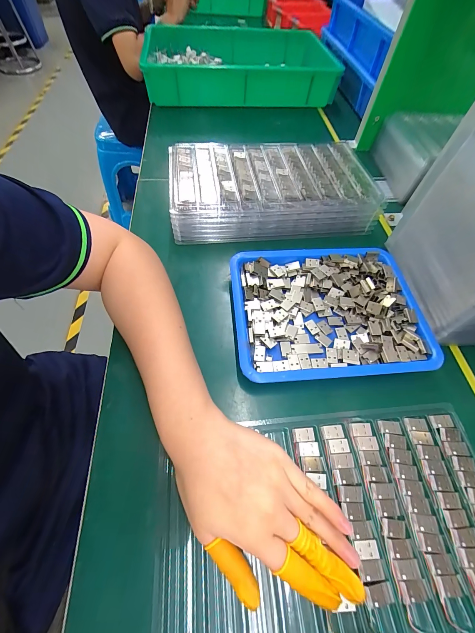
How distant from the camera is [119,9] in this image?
0.752 meters

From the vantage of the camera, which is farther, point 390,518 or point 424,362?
point 424,362

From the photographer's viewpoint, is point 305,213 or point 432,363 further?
point 305,213

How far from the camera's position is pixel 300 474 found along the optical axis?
209mm

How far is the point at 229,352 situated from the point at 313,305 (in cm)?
11.8

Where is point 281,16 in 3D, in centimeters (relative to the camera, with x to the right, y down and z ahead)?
(14.1, -97.3, 87.5)

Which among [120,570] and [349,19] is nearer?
[120,570]

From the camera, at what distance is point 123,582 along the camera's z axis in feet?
0.665

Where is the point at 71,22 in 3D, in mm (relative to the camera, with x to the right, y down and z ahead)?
(-619, -1094, 1005)

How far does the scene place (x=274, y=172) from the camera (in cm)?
40.1

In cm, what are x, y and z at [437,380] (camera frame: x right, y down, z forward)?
(22.0, 7.0, 29.7)

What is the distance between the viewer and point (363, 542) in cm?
21.4

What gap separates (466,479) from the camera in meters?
0.238

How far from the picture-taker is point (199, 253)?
0.389 m

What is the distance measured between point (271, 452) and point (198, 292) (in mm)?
205

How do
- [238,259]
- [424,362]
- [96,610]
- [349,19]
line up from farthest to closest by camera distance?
1. [349,19]
2. [238,259]
3. [424,362]
4. [96,610]

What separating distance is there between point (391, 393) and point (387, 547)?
0.131 meters

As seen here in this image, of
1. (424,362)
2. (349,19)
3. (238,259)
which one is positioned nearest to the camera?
(424,362)

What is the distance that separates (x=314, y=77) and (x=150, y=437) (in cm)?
72.0

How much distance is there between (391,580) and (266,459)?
0.131 m

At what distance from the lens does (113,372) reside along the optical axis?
28.4 cm

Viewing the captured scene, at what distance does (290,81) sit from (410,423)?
2.355 feet

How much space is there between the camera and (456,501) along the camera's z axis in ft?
0.752
